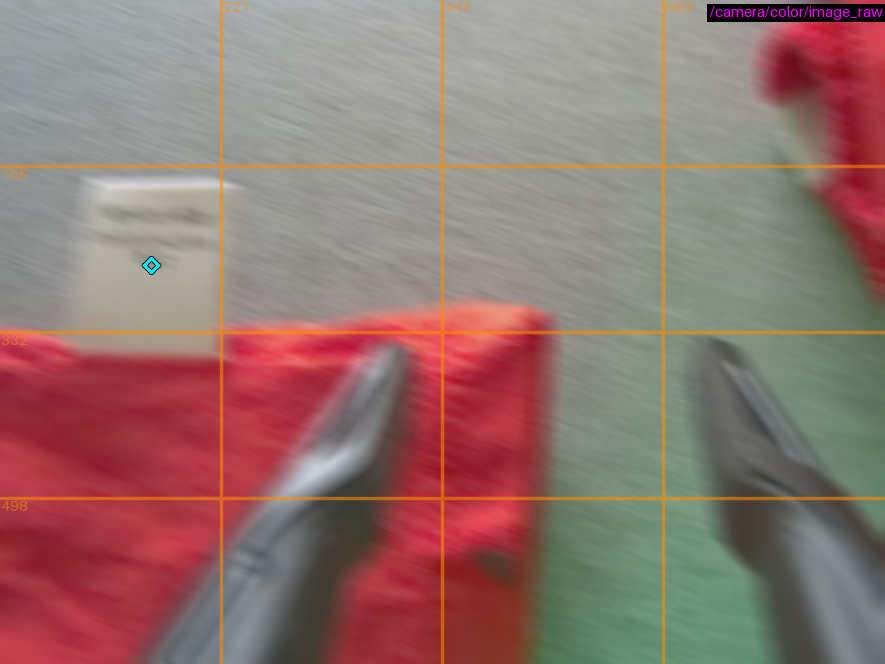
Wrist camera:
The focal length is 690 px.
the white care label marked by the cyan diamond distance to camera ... 13 centimetres
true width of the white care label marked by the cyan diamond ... 3 centimetres
